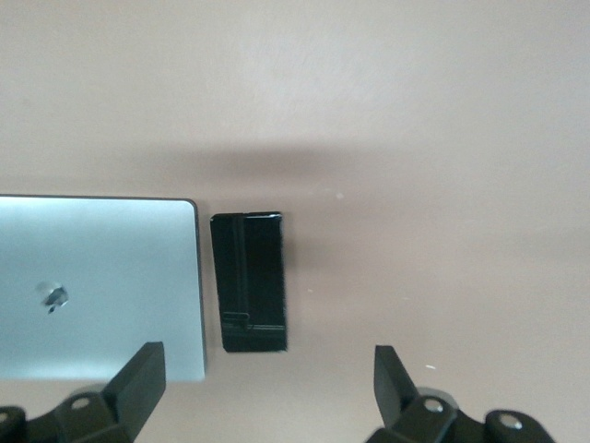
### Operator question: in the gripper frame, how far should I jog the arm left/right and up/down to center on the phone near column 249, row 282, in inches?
It's 1.5 inches to the left and 1.1 inches down in the gripper's frame.

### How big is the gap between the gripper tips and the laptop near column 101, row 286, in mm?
It's 281 millimetres.

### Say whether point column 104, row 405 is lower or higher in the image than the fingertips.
In the image, point column 104, row 405 appears lower than the fingertips.

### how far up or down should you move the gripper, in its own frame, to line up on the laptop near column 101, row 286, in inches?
You'd move 1.2 inches down.

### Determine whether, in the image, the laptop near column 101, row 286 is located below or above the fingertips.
The laptop near column 101, row 286 appears above the fingertips in the image.

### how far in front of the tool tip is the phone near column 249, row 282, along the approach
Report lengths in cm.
Approx. 20.7 centimetres.

